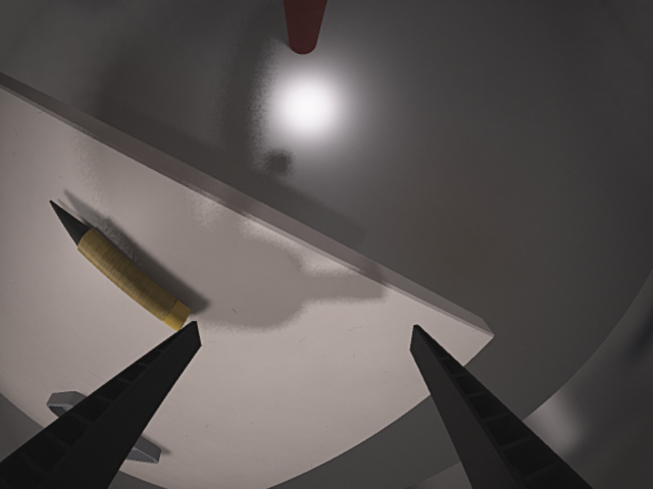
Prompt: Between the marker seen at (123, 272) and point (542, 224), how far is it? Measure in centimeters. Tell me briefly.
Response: 158.9cm

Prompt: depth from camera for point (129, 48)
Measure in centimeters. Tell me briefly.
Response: Depth: 60.1cm.

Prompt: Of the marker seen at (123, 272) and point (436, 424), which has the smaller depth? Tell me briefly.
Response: That's the marker seen at (123, 272).

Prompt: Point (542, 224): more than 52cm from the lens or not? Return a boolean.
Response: true

